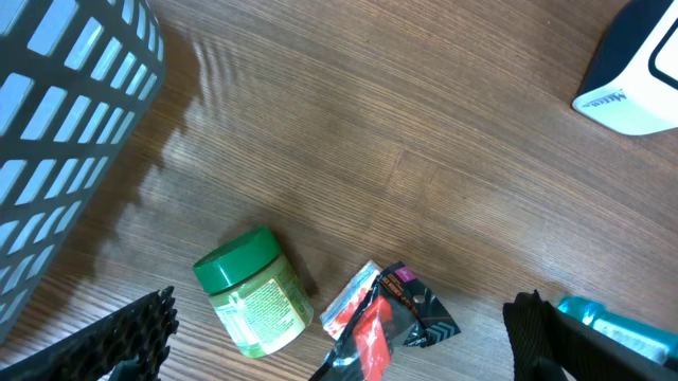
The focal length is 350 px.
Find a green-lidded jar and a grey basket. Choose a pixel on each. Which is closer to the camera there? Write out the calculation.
Green-lidded jar: pixel (252, 287), depth ≈ 24.4 cm
Grey basket: pixel (83, 59), depth ≈ 15.5 cm
Compare the depths: 15.5 < 24.4
Answer: grey basket
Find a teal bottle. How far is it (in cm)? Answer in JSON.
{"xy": [622, 332], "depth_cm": 31.5}
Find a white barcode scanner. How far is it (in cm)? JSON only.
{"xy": [627, 96], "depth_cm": 30.0}
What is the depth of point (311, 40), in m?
0.305
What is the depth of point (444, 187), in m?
0.334
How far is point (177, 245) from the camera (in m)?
0.297
